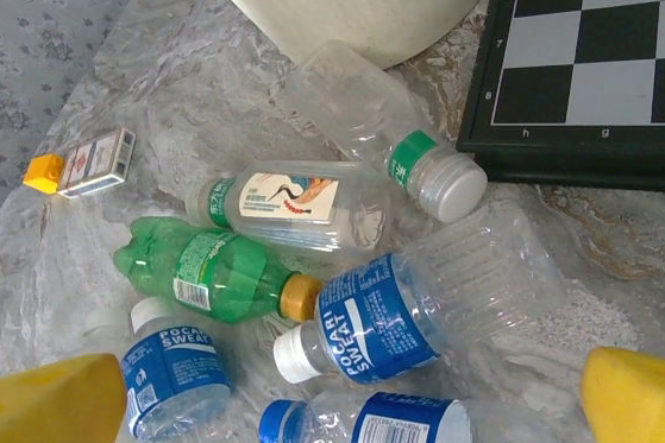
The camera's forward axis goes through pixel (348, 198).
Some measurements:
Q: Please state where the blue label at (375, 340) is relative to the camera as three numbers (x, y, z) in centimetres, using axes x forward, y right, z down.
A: 23.2, 1.3, 7.1
